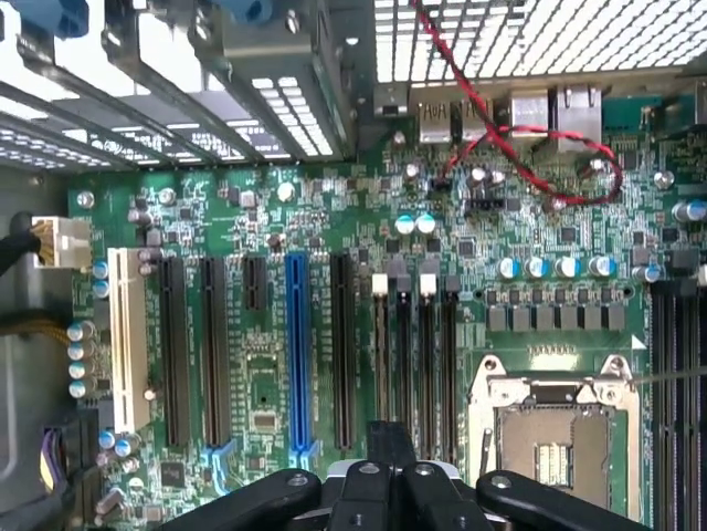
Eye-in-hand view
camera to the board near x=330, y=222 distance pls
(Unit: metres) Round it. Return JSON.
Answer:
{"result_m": 0.21}
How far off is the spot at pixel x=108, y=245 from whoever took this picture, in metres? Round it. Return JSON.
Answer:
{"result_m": 0.21}
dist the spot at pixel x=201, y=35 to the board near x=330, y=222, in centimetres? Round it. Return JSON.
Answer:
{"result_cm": 12}
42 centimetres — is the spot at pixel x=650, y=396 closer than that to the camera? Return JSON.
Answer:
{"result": true}
